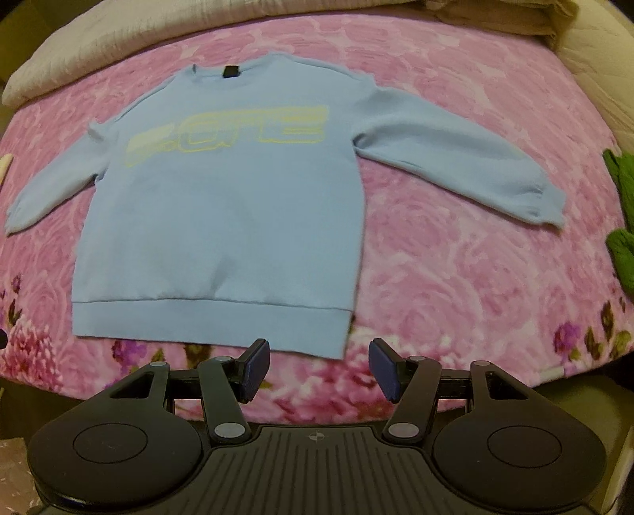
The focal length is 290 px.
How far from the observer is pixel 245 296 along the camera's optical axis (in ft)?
1.172

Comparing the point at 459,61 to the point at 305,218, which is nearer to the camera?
the point at 305,218

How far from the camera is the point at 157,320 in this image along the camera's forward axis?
0.358m

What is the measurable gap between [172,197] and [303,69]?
350mm

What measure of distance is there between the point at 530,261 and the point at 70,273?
743 millimetres

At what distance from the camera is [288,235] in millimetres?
374

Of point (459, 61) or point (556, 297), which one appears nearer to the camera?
point (556, 297)

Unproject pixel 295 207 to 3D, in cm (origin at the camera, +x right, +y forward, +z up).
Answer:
(-2.0, 38.5, 9.2)

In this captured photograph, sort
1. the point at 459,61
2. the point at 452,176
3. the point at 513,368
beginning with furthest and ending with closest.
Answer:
the point at 459,61
the point at 452,176
the point at 513,368

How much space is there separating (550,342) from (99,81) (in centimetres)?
118.3

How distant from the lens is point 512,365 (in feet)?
1.006

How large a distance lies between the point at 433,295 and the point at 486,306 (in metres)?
0.077

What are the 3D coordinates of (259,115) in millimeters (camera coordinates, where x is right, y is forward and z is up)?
(-89, 448, 276)

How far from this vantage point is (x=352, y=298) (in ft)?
1.118

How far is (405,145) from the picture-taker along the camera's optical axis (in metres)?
0.395

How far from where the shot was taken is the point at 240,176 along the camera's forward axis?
1.347 ft

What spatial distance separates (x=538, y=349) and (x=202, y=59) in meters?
0.846

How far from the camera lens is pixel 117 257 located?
0.390 metres

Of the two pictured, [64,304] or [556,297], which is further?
[64,304]

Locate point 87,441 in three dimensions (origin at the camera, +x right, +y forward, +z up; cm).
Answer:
(-5.0, 4.3, -3.7)

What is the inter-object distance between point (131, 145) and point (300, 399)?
1.786ft

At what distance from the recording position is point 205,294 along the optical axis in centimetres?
36.2

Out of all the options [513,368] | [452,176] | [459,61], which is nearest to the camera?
[513,368]
